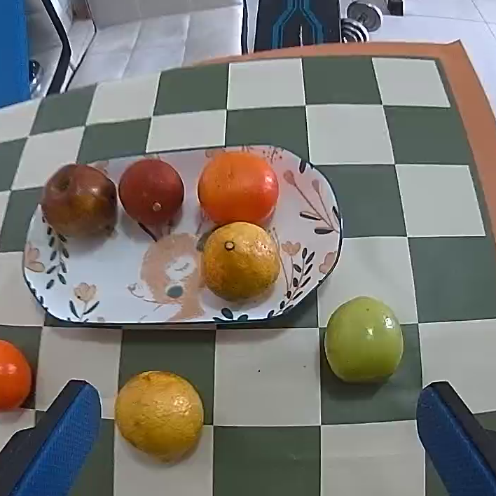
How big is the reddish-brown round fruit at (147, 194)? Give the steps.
Actual size ≈ 5.1 cm
Edge pixels: (128, 214), (174, 168)
Size in the image = √((174 − 128)² + (214 − 168)²) = 65 px
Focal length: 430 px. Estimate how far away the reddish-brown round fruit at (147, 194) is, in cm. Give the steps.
Distance from the camera = focal length × actual size / size in the image = 430 × 5.1 / 65 = 33.7 cm
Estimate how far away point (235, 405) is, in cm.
31.0
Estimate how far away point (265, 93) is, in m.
0.419
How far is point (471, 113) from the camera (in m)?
0.388
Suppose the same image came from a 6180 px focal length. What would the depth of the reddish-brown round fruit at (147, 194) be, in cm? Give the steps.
Distance from the camera = focal length × actual size / size in the image = 6180 × 5.1 / 65 = 484.9 cm
